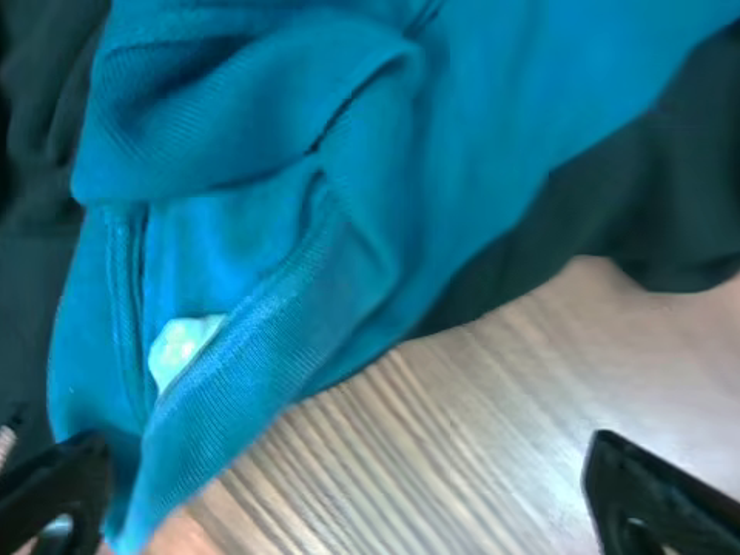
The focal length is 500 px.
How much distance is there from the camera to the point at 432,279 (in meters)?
0.18

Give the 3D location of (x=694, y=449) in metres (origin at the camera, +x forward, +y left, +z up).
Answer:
(0.233, -0.149, -0.079)

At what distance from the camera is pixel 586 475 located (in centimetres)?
9.7

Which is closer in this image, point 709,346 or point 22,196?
point 22,196

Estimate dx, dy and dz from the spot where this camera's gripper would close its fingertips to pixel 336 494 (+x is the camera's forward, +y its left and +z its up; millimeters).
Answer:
(132, 11, -65)

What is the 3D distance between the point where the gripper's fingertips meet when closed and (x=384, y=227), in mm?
73

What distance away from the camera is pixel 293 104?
136 millimetres

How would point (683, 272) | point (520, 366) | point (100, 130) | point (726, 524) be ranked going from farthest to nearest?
point (520, 366)
point (683, 272)
point (100, 130)
point (726, 524)

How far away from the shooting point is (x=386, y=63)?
13.6 cm

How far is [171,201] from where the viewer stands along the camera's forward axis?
0.14m

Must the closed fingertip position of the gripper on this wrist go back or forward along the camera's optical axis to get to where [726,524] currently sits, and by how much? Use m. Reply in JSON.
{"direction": "back", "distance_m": 0.032}

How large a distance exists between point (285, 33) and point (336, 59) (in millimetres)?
15

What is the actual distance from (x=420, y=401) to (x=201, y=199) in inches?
5.07

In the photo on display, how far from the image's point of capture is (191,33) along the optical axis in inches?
4.85

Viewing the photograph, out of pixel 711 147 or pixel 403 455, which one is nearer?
pixel 711 147

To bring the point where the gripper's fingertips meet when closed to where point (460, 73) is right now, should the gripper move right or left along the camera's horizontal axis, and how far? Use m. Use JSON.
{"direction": "right", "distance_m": 0.031}

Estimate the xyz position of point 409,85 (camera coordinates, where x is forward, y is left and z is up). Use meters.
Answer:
(0.142, -0.011, 0.054)

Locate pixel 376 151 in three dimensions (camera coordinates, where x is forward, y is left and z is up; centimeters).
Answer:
(14.1, -0.2, 3.5)

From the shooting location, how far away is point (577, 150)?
0.16 m

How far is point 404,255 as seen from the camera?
16.1 centimetres

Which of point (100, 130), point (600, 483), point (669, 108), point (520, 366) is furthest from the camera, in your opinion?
point (520, 366)

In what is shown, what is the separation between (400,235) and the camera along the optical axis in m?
0.15

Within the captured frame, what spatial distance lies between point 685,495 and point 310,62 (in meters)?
0.12

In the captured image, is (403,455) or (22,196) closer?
(22,196)

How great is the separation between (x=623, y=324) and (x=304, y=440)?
0.15m

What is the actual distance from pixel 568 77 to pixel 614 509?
0.395 ft
